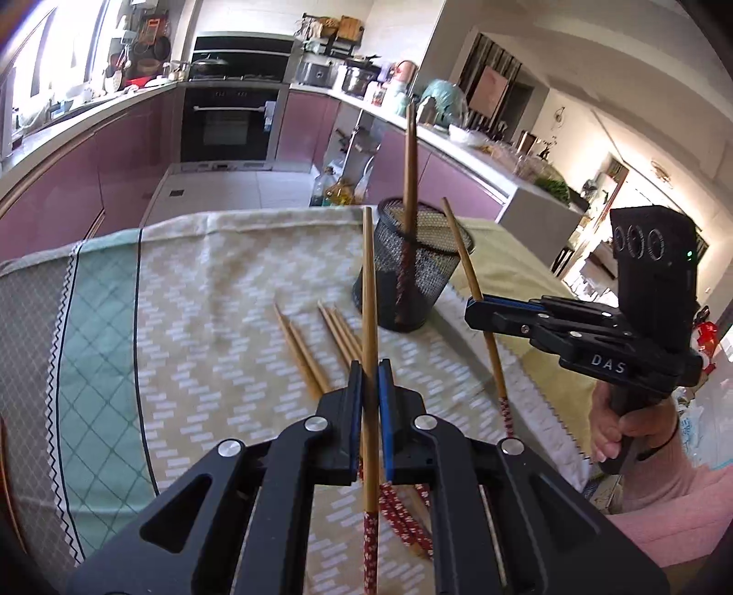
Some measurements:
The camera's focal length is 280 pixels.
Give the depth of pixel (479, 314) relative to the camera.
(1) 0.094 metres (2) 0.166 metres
2
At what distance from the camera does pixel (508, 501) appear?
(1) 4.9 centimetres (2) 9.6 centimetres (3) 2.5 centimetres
1
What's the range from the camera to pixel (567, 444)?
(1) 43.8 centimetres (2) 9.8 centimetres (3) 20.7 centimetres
3
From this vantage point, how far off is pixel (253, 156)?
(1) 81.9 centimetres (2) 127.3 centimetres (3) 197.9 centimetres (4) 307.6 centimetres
3
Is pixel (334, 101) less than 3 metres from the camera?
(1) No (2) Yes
2
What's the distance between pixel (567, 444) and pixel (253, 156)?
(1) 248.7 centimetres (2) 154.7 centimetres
1
